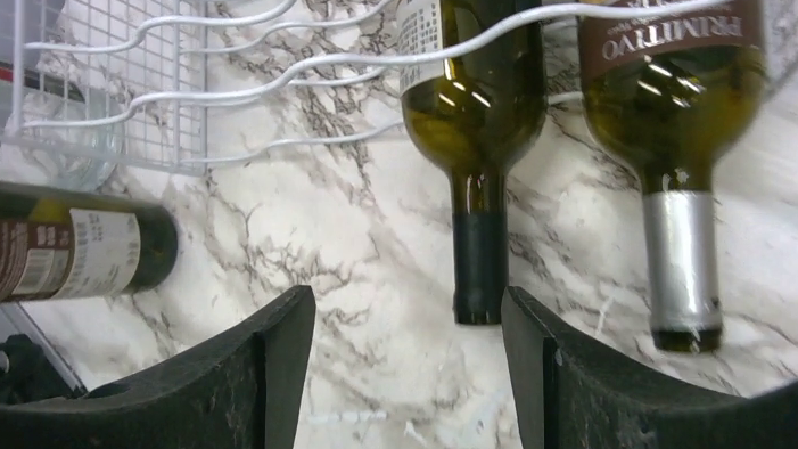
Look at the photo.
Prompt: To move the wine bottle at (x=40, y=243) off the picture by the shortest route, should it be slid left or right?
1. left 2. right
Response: 1

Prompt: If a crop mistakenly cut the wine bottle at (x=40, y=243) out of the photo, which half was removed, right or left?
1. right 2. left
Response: 2

